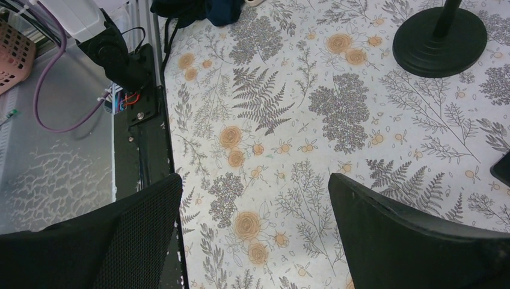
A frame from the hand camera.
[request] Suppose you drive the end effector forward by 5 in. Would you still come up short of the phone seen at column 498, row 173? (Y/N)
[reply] N
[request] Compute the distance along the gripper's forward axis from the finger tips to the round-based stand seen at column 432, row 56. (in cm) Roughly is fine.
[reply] 24 cm
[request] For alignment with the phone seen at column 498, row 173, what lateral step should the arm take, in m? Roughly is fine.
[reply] right by 0.28 m
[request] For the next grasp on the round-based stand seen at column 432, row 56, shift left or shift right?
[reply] right
